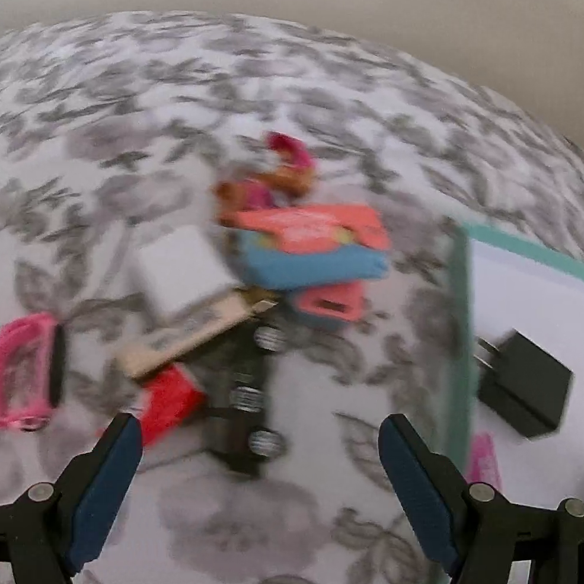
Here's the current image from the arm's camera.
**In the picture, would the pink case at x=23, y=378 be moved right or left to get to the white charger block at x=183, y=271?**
right

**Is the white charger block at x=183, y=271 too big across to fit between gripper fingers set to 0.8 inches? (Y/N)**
Y

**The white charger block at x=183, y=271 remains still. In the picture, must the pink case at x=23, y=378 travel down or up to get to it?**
up

